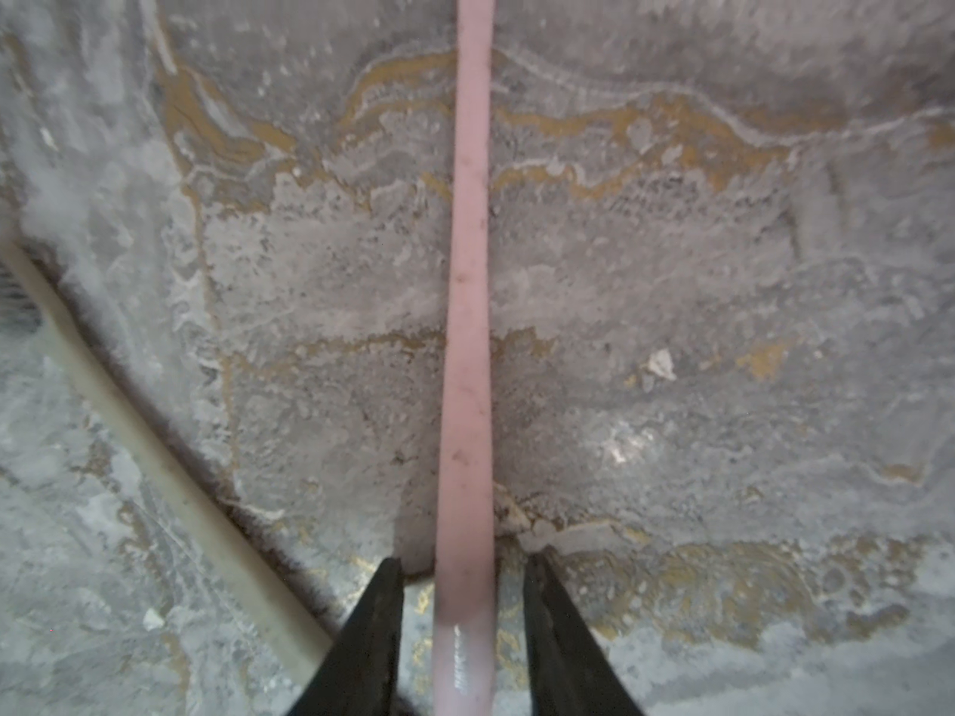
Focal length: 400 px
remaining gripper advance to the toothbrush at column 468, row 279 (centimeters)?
Estimated 2.1 centimeters.
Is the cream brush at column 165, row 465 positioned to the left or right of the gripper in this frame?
Left, as far as I can tell.
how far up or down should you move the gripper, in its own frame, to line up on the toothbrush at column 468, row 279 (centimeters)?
It's 6.3 centimeters up.
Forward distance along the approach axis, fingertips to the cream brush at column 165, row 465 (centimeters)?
1.2 centimeters ahead.
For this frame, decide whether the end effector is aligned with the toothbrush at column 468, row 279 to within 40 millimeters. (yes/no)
No
